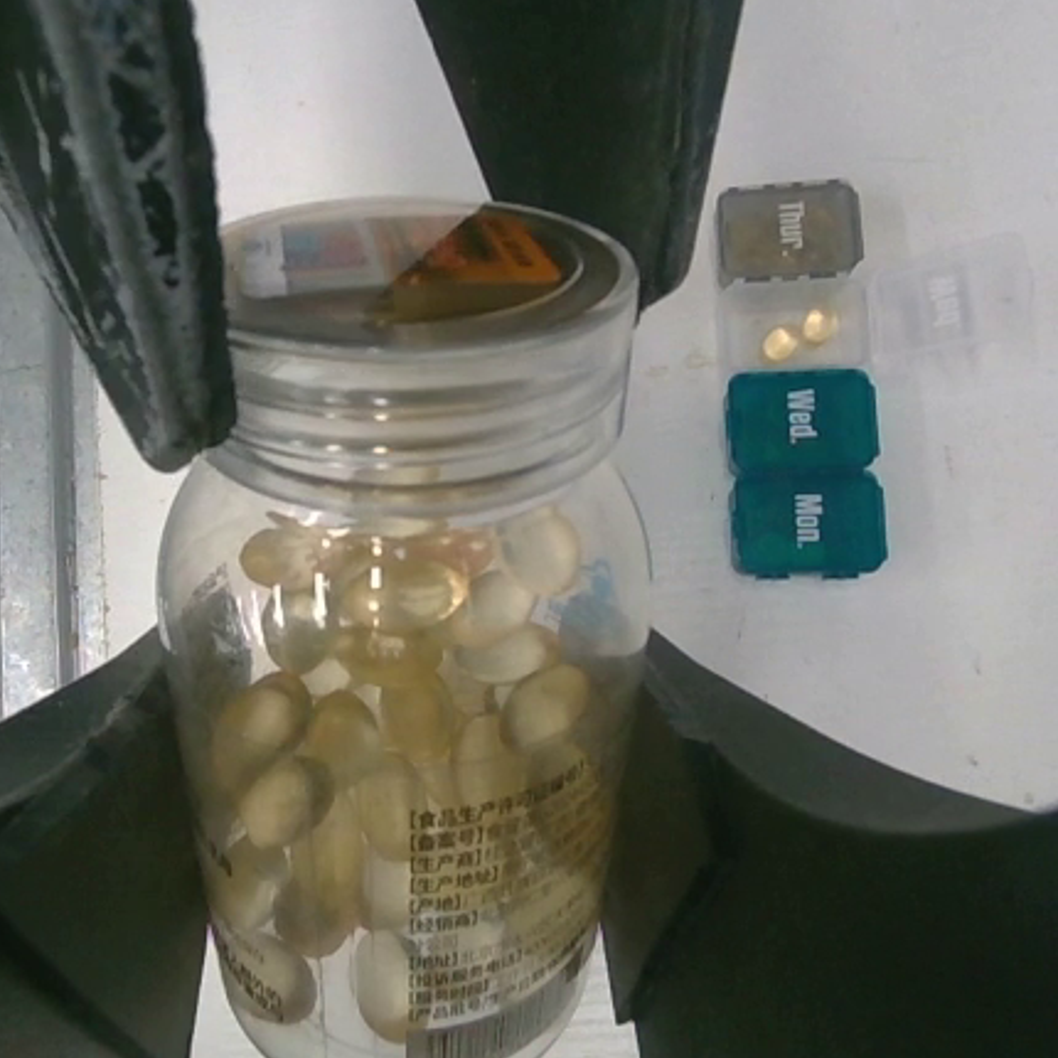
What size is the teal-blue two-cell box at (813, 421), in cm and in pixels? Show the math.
Real span ≈ 4.0 cm
Edges: (726, 424), (876, 419)
Apparent span = sqrt((876 - 726)^2 + (424 - 419)^2) = 150 px
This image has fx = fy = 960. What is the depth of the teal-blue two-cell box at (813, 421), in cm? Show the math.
Distance = focal length * real span / apparent span = 960 * 4.0 / 150 = 25.6 cm
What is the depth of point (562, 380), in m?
0.073
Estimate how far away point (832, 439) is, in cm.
26.4
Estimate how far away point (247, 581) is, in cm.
8.4
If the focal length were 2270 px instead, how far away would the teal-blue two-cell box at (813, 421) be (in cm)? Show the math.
Distance = focal length * real span / apparent span = 2270 * 4.0 / 150 = 60.5 cm
